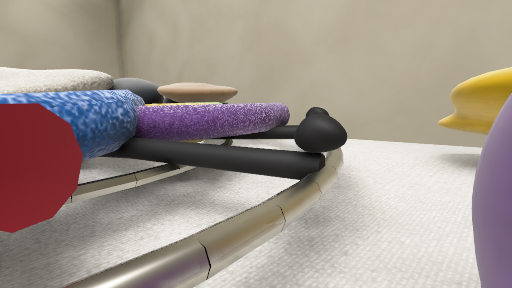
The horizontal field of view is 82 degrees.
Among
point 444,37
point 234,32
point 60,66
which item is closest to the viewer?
point 444,37

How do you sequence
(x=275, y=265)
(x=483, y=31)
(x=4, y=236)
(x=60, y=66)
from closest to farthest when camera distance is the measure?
1. (x=275, y=265)
2. (x=4, y=236)
3. (x=483, y=31)
4. (x=60, y=66)

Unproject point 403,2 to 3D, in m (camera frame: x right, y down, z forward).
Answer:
(0.554, -0.532, 1.113)

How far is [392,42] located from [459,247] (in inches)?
45.55

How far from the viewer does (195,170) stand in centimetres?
39.0

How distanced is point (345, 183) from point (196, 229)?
17.4 centimetres

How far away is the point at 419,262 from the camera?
159 mm

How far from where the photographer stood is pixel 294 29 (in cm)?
143.3

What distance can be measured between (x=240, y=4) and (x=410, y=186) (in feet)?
5.199

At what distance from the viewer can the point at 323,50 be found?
1.347 metres

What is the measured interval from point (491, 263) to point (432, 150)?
49.9 centimetres

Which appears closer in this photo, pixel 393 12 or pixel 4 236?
pixel 4 236

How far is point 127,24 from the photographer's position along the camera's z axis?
2463mm

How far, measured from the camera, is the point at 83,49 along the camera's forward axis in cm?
235.8

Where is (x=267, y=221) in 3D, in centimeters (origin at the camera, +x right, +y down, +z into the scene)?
(0.5, 3.2, 12.2)

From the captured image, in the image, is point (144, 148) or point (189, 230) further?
point (144, 148)

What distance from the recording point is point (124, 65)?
2.580 m

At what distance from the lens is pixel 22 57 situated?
207.3 centimetres

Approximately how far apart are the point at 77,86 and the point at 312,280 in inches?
39.21

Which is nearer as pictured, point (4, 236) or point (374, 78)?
point (4, 236)

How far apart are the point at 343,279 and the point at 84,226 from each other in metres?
0.183

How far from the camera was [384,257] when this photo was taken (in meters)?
0.165

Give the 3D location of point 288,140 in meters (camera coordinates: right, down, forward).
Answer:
(0.074, -0.008, 0.671)
